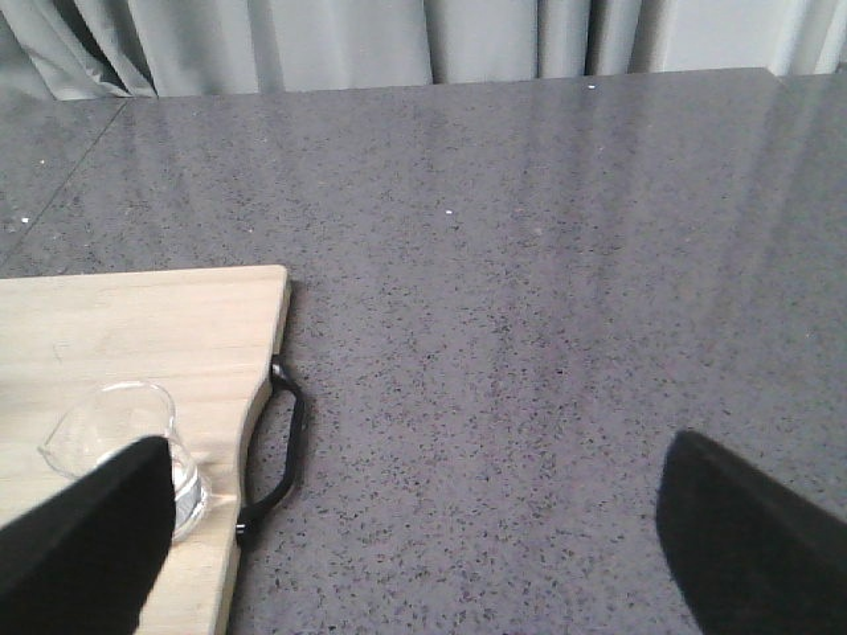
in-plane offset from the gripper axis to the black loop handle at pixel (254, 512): Left: 78 millimetres / down: 123 millimetres.
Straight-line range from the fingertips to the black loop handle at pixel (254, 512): 208 millimetres.
